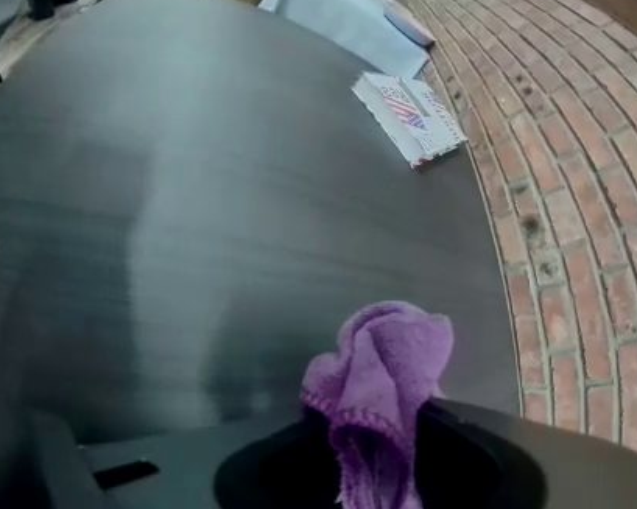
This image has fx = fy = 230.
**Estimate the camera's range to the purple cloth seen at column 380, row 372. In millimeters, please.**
82 mm

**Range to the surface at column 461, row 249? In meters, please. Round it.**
0.34 m

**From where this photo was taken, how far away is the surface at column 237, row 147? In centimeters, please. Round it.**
23 cm

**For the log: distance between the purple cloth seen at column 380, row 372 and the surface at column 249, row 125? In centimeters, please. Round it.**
26 cm

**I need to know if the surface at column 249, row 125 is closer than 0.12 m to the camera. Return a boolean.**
False

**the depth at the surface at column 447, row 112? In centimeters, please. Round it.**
45 cm

